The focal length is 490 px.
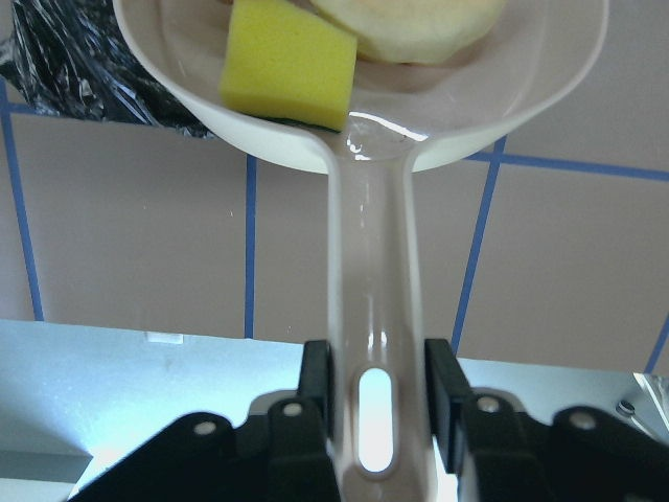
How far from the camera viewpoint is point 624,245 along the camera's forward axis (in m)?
0.520

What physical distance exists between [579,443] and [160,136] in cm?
46.4

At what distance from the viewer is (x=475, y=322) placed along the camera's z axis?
1.830ft

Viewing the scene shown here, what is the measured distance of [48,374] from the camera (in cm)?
152.6

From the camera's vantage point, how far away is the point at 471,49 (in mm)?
228

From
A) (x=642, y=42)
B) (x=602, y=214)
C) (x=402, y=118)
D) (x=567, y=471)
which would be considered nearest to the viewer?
(x=567, y=471)

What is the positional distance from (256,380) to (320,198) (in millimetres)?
1155

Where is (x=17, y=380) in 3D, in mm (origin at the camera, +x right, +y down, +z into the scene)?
(-1025, 411, 1532)

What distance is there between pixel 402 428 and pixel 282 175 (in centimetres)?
38.0

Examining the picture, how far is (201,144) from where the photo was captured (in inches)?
18.84

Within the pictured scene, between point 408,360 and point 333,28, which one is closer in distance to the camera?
point 408,360

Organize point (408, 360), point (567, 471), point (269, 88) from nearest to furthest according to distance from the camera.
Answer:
point (567, 471) < point (408, 360) < point (269, 88)

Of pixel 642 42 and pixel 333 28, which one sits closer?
pixel 333 28

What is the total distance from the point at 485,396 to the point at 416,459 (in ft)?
0.120

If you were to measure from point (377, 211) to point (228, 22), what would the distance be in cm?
12.7

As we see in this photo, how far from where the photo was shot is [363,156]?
0.191 meters

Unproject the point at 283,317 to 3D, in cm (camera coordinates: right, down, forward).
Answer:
(-6.6, 7.6, 55.3)

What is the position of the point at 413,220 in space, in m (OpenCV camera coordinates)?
(0.023, -0.010, 0.162)

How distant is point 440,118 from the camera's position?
22.0cm

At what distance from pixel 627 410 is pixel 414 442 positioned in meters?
1.791

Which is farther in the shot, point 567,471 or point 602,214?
point 602,214

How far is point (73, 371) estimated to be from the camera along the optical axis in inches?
59.90

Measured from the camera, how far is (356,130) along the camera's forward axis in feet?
0.675
